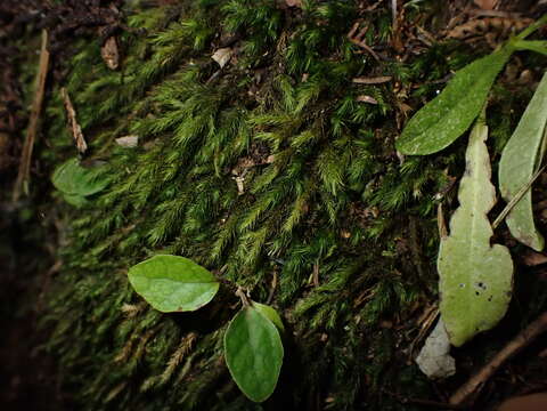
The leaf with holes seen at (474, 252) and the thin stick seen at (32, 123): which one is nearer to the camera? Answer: The leaf with holes
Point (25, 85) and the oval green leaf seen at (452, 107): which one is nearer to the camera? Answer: The oval green leaf seen at (452, 107)
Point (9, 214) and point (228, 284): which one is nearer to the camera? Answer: Point (228, 284)
